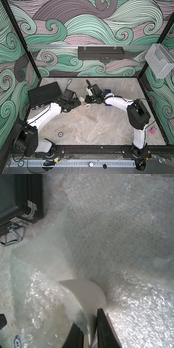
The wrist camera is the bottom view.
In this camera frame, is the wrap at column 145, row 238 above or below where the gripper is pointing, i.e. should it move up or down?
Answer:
up
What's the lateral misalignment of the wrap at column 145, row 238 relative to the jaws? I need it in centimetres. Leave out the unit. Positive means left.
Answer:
-9
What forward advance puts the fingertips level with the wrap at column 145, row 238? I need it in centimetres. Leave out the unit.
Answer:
9
